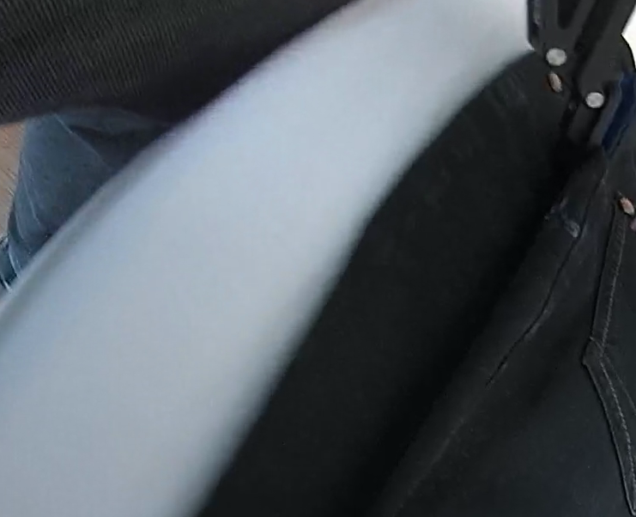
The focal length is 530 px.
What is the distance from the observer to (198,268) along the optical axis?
109mm

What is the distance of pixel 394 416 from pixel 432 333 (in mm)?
23

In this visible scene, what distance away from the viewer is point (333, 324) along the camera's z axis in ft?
0.39

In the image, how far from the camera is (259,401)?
10.5 cm

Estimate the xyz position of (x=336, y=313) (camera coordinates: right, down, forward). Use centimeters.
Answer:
(0.4, 1.2, 11.9)

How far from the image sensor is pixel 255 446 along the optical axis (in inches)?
3.99

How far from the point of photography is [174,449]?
9.5cm

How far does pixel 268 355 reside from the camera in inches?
4.31

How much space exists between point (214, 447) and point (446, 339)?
6.2 centimetres

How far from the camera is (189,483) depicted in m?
0.09

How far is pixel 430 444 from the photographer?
0.11 m

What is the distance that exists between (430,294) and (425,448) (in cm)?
3.9

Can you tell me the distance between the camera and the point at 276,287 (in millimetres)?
116

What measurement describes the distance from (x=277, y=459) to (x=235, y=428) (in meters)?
0.01

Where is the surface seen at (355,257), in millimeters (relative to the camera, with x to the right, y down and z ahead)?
(9, 0, 126)

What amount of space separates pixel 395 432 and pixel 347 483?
16 millimetres

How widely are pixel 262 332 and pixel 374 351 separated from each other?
0.03m

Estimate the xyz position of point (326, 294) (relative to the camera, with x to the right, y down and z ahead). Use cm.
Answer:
(0.2, 0.8, 12.0)
